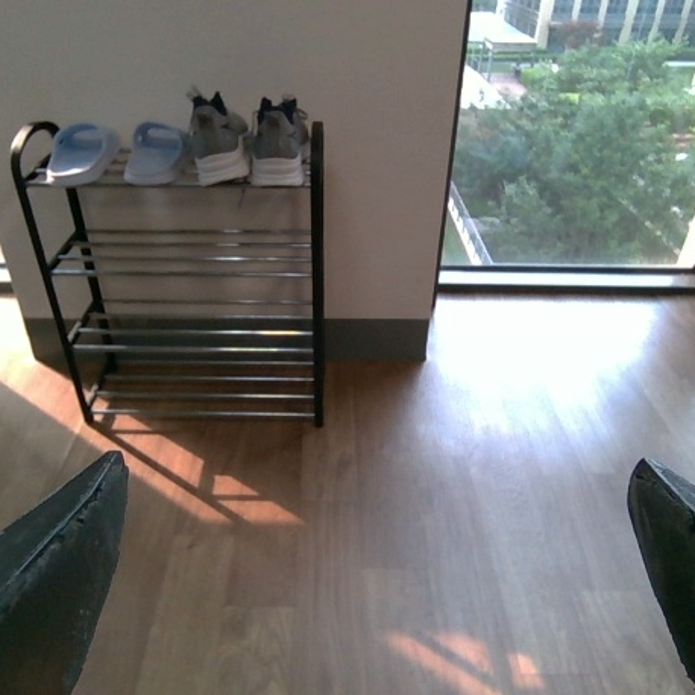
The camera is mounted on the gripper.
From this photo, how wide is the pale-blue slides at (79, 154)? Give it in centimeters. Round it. around 10 centimeters
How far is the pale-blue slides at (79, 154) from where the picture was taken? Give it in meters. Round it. around 1.01 meters
